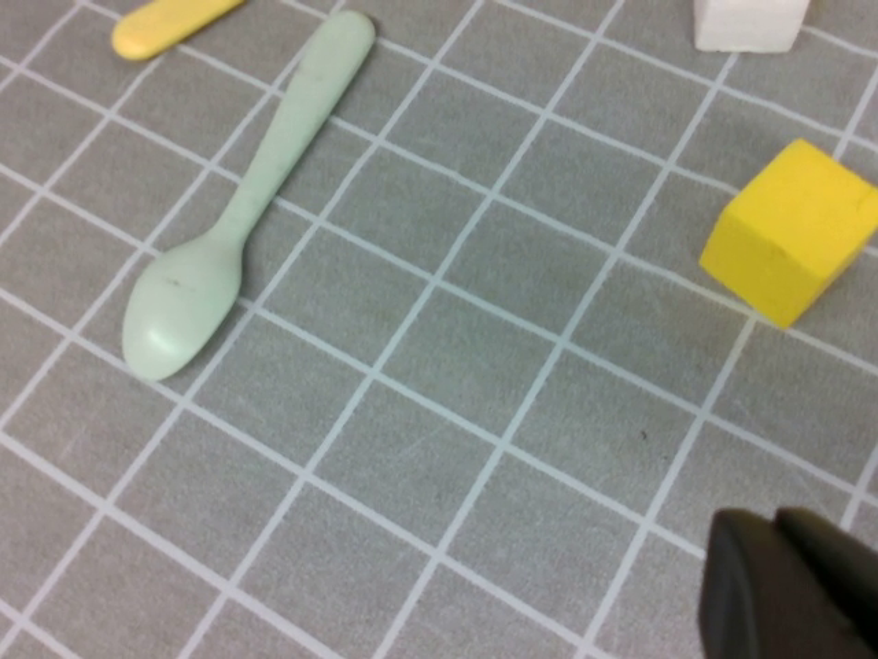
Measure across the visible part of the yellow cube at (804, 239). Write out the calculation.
True span ≈ 3.7 cm
Edges: (742, 190), (843, 270)
Span in the image = √((843 − 742)² + (270 − 190)²) = 129 px
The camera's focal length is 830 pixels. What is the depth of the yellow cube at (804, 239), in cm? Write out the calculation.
Depth = focal length × true span / span in the image = 830 × 3.7 / 129 = 23.8 cm
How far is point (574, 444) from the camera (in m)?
0.258
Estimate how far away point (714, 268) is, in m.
0.272
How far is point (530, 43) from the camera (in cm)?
32.1
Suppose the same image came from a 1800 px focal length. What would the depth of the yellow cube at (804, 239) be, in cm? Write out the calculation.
Depth = focal length × true span / span in the image = 1800 × 3.7 / 129 = 51.6 cm
